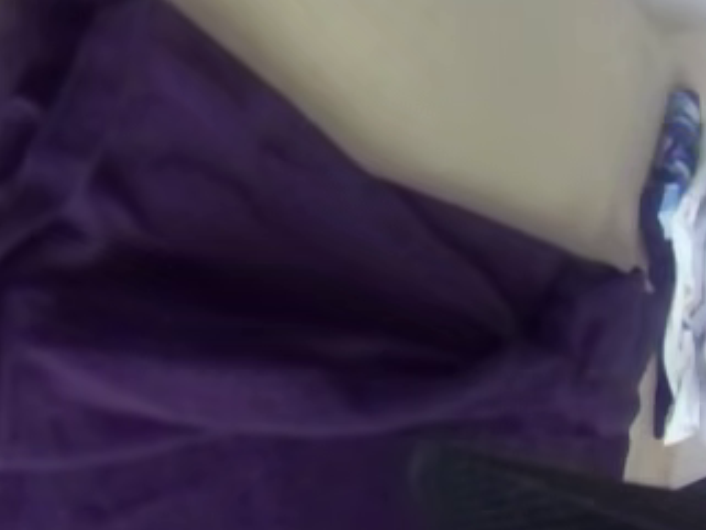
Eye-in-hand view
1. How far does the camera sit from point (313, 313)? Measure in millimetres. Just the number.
285
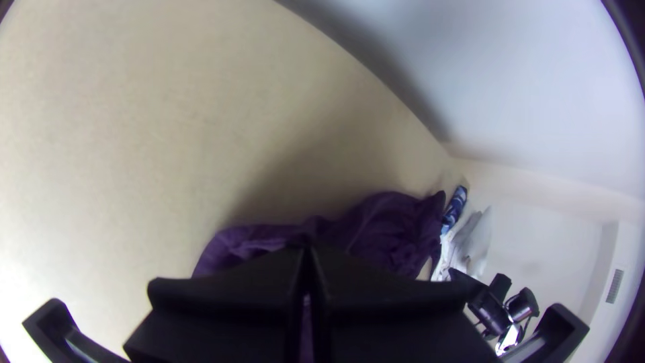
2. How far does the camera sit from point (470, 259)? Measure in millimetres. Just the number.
421
